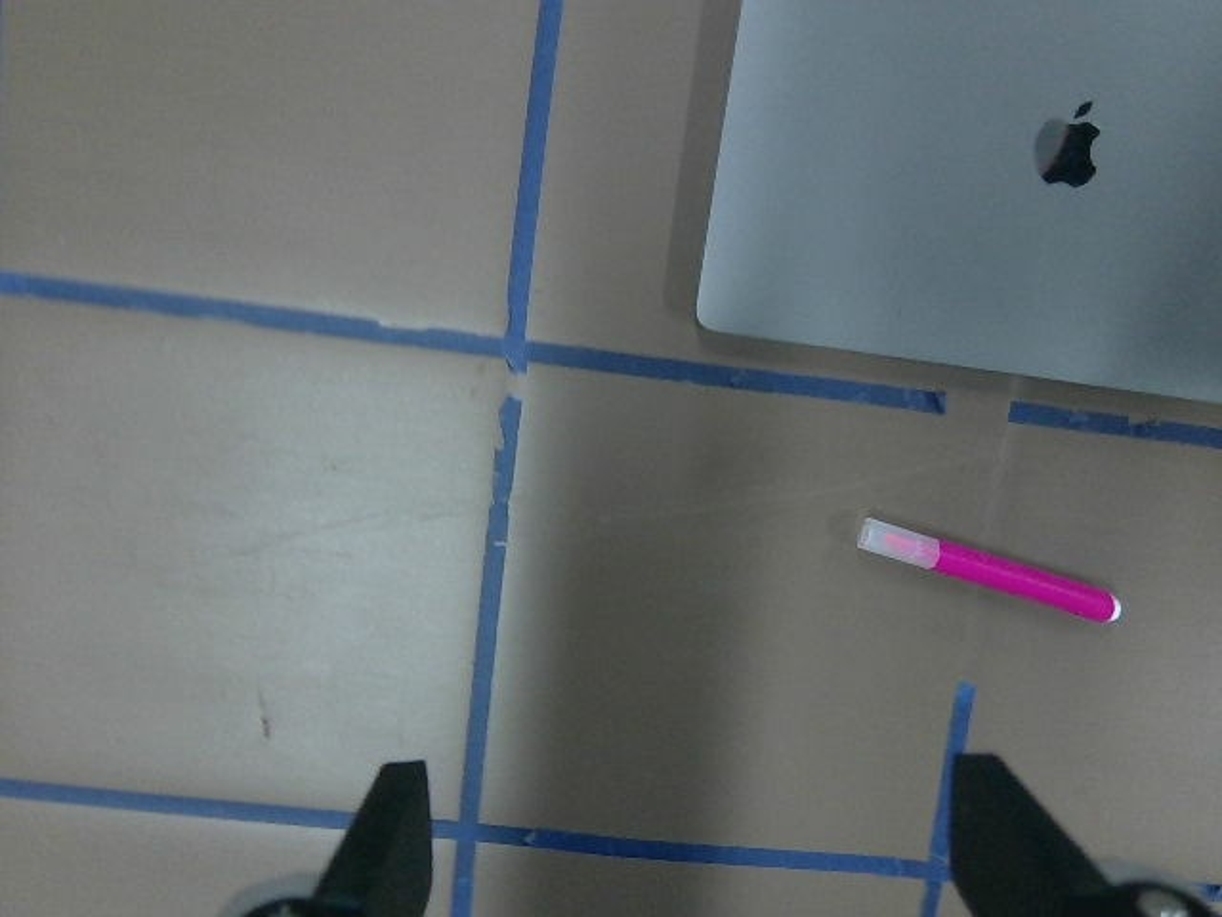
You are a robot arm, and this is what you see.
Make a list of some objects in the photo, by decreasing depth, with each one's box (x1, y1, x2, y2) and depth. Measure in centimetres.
1. pink marker: [857, 518, 1121, 623], 43.1 cm
2. silver laptop: [697, 0, 1222, 401], 40.2 cm

